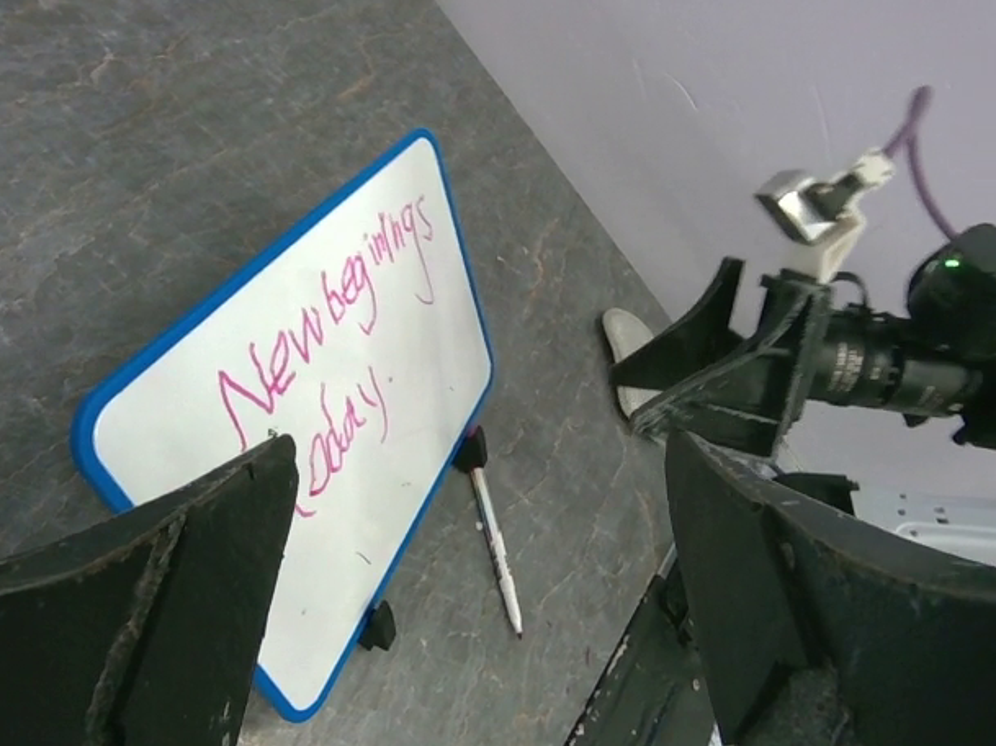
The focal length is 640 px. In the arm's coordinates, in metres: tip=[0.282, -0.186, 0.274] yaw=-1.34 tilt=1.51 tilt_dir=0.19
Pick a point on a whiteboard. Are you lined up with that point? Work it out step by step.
Whiteboard: at (344, 342)
Spot straight below the gripper: (183, 652)
Error right in the picture ≈ 0.019 m
Error up in the picture ≈ 0.139 m
Picture right, in the arm's axes = (cos(yaw), sin(yaw)) = (cos(-1.34), sin(-1.34)) = (0.229, -0.973)
Picture up, in the arm's axes = (-sin(yaw), cos(yaw)) = (0.973, 0.229)
Move = error right · picture right + error up · picture up = 0.019 · (0.229, -0.973) + 0.139 · (0.973, 0.229) = (0.140, 0.013) m
New position = tip + move = (0.282, -0.186) + (0.140, 0.013) = (0.422, -0.173) m
Length of the move = √(0.140² + 0.013²) = 0.141 m
Lined up (within 0.02 m)? 0.141 ≥ 0.02, so no
